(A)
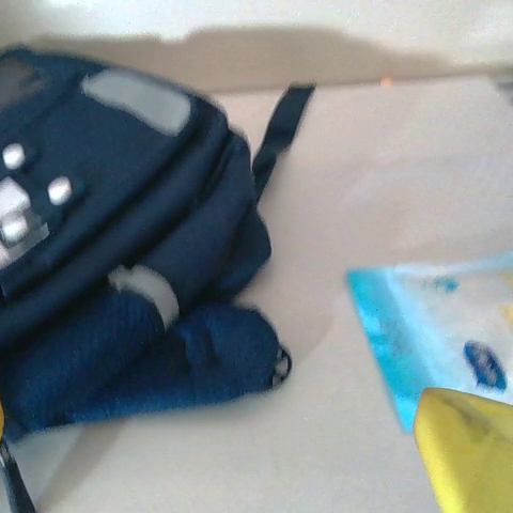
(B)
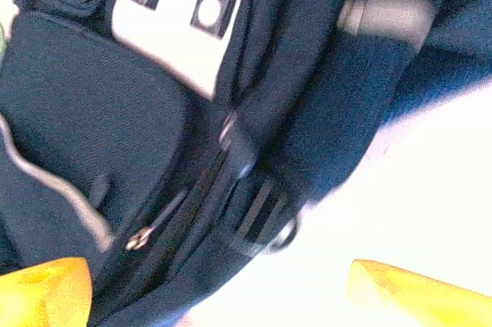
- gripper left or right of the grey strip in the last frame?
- Left
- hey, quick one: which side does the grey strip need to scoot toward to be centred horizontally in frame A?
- Right
